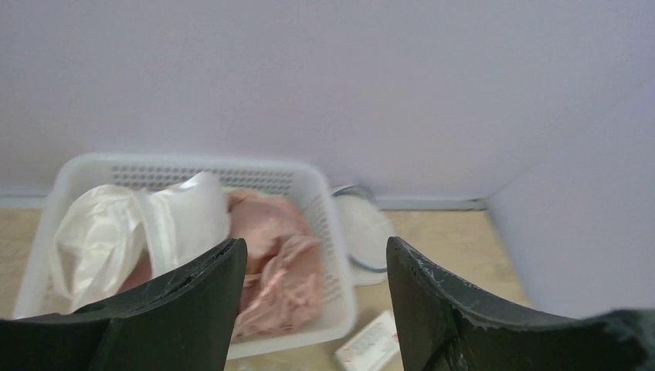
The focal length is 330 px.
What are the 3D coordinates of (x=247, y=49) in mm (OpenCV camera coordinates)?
(-88, -145, 346)

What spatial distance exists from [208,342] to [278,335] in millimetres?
337

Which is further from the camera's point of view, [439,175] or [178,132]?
[439,175]

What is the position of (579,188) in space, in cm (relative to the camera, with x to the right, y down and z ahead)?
(47.5, -0.2, 63.2)

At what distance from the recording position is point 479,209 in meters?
0.80

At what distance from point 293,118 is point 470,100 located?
260mm

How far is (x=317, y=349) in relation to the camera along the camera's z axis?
19.08 inches

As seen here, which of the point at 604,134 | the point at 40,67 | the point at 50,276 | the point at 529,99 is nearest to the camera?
the point at 40,67

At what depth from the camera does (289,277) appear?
44.5 centimetres

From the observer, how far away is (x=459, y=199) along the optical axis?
0.78 metres

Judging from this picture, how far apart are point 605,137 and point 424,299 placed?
2.301ft

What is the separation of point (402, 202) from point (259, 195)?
1.084ft

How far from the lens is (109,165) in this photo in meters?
0.43

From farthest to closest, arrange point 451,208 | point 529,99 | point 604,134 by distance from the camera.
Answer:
point 451,208, point 604,134, point 529,99

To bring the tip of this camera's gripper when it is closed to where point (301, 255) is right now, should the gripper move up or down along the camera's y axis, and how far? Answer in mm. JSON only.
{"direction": "down", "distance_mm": 63}

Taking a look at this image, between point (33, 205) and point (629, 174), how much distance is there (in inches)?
36.60

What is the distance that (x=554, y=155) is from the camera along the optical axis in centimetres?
67.8

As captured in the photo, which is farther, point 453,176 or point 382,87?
point 453,176

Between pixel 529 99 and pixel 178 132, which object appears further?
pixel 529 99

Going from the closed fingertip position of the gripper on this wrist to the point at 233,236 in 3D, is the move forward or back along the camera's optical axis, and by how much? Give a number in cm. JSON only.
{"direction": "forward", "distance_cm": 25.5}

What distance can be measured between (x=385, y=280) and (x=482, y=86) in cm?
34.9

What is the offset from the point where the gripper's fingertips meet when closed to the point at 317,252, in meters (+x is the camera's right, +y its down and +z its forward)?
(-0.014, 0.064, 0.318)

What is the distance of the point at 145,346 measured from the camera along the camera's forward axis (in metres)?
0.07

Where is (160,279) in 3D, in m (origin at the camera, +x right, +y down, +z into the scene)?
(-0.049, 0.026, 0.094)

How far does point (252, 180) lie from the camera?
0.52 m

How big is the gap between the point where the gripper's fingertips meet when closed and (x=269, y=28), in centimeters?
26.5

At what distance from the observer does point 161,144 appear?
43.8cm
